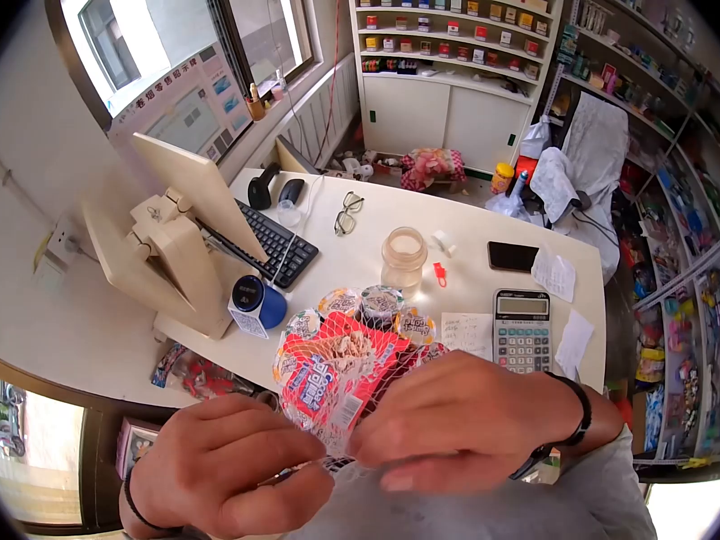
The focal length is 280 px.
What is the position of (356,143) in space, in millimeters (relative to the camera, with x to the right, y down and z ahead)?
(-29, -1032, 2101)

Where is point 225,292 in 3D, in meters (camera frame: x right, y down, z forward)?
(-0.291, 0.046, 0.551)

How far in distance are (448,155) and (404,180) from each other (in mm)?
383

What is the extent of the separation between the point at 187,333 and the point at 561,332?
2.955 feet

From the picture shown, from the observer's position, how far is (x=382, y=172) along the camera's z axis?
211.0cm

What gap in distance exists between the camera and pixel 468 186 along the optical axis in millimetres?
2151

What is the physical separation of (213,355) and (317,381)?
459 mm

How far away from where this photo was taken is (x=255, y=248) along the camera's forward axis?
0.452 metres

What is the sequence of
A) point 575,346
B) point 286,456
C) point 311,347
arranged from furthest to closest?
point 575,346
point 311,347
point 286,456

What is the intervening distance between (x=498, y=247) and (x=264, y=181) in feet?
2.184

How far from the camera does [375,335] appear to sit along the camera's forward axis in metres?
0.262

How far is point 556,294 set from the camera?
57.7 cm

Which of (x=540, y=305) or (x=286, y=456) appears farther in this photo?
(x=540, y=305)

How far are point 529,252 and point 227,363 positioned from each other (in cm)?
79.8

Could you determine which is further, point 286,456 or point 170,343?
point 170,343

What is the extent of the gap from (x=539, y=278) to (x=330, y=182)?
2.100 feet

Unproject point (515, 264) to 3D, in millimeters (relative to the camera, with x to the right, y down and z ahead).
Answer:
(389, -17, 619)

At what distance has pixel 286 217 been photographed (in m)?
0.720

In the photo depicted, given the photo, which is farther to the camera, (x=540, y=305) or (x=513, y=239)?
(x=513, y=239)

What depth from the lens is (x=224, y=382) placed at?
3.503ft

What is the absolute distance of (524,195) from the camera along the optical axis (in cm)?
182.6

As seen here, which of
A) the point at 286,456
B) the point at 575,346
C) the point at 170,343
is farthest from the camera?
the point at 170,343

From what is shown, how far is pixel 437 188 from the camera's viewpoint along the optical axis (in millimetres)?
2034
